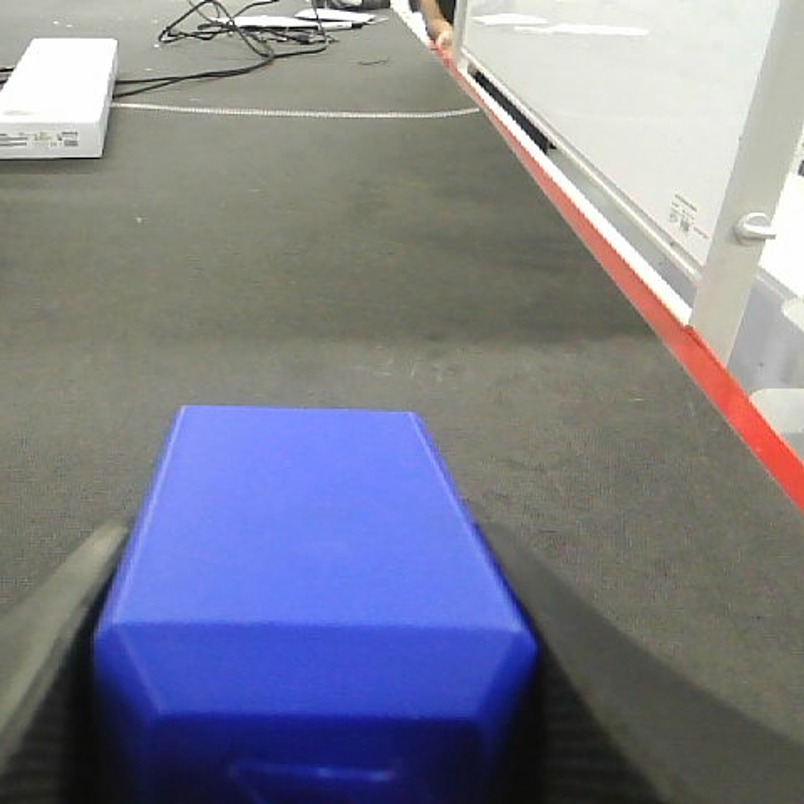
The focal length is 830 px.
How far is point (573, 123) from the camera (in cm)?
103.2
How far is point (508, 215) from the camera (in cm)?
90.9
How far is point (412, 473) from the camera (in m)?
0.120
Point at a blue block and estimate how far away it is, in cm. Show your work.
Location: (314, 637)
Edges: (106, 605), (515, 605)
Apparent size = 515 - 106 = 409 px
Actual size ~ 4.5 cm
Distance from the camera = focal length * actual size / apparent size = 830 * 4.5 / 409 = 9.1 cm
